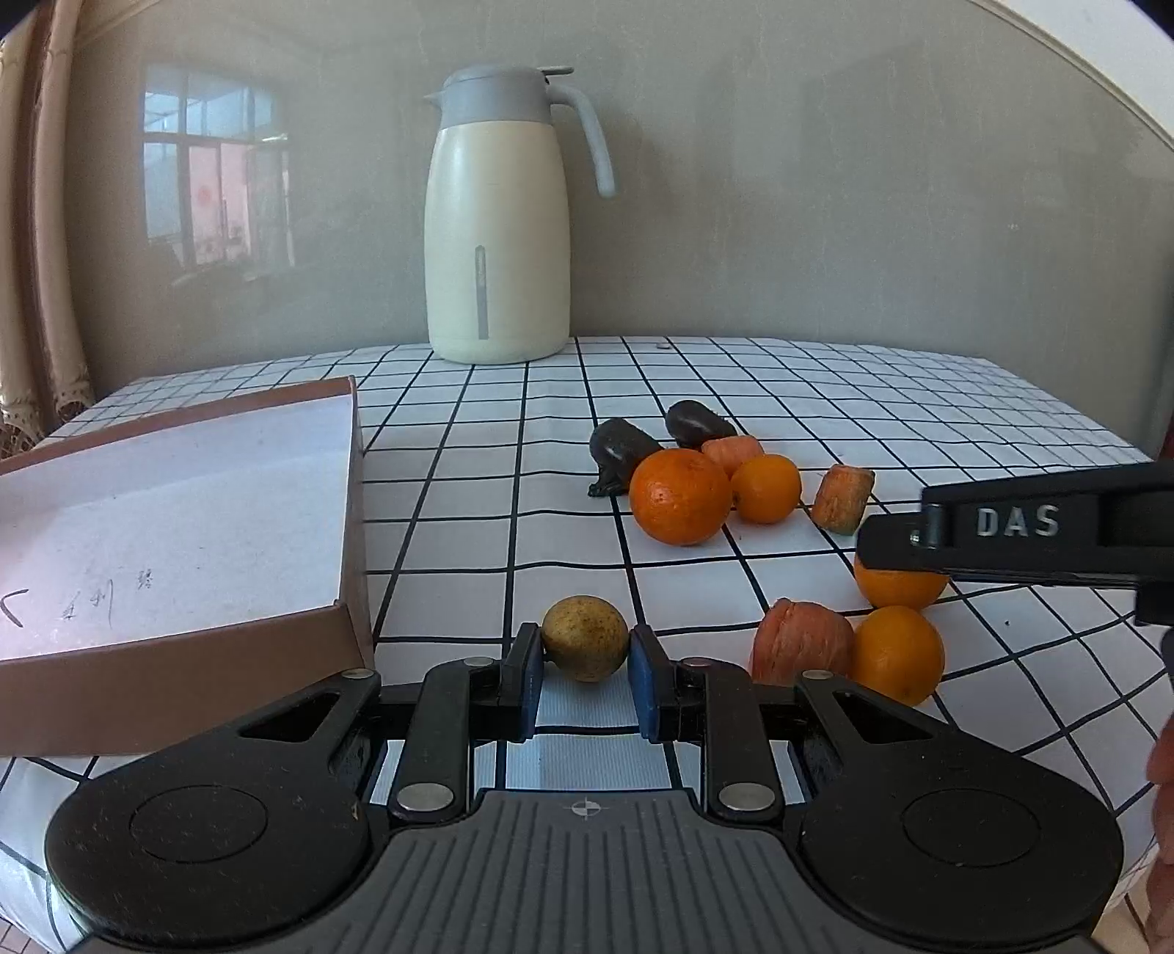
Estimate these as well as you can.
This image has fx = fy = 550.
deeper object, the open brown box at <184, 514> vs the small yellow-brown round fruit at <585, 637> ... the open brown box
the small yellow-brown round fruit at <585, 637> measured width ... 24 mm
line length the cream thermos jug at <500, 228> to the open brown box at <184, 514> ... 317 mm
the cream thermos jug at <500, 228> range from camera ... 402 mm
